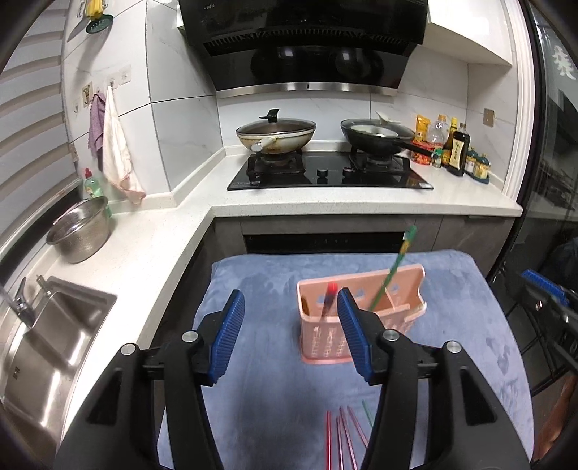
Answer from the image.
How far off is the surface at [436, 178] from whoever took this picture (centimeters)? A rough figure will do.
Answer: 81
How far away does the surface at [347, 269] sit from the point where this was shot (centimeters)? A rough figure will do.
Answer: 49
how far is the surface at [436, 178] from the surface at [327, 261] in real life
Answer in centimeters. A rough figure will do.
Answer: 70
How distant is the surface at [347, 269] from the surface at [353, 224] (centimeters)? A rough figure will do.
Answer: 24
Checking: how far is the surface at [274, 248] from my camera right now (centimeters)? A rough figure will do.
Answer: 77
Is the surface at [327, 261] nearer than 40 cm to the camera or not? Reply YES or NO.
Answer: NO
